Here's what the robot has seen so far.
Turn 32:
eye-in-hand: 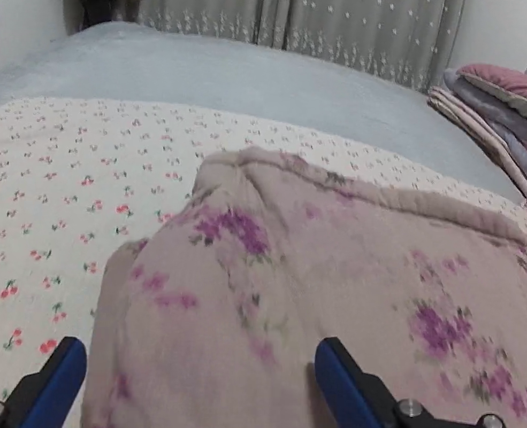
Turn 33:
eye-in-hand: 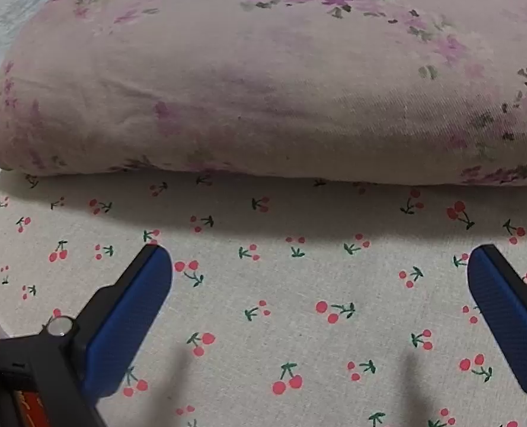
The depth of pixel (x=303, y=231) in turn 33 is 19.3 cm.
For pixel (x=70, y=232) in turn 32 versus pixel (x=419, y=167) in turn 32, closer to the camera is pixel (x=70, y=232) in turn 32.
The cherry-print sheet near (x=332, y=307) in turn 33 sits 17.0 cm from the camera.
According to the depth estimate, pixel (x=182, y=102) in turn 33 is 15.4 cm from the camera.
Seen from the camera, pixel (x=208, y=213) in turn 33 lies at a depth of 20.7 cm.
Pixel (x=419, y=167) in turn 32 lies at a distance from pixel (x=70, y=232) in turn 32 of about 53.2 cm.
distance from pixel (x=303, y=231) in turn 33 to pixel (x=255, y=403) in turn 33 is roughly 9.2 cm
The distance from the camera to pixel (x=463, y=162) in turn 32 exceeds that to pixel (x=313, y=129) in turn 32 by 12.1 cm.
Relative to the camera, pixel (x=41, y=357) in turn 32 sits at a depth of 13.9 cm.
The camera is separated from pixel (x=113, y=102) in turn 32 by 46.4 cm.
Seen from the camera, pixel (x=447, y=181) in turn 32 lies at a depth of 52.3 cm.
